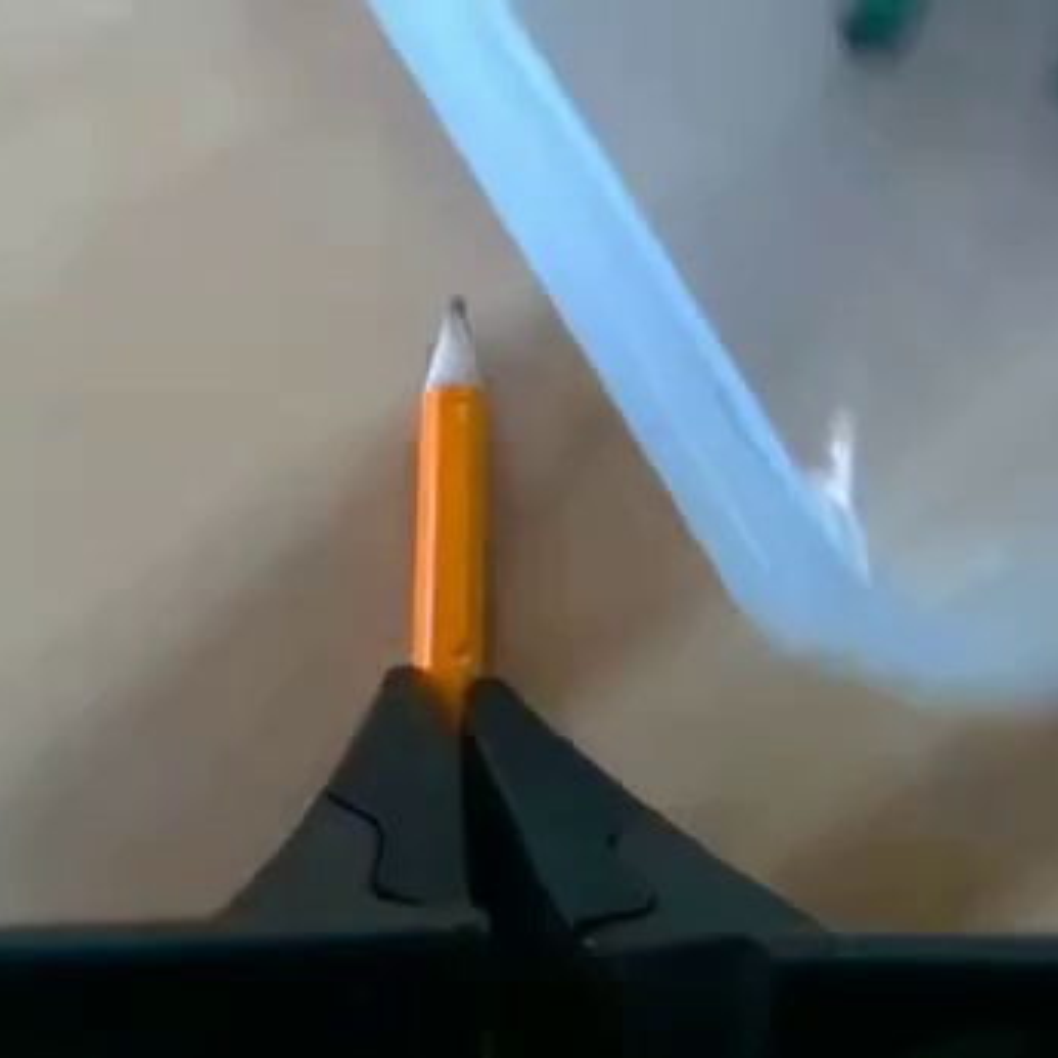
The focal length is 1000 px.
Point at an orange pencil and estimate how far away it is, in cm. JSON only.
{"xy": [452, 504], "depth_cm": 9.6}
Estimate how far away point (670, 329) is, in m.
0.098
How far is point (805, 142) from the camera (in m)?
0.099
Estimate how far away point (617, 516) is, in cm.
9.6
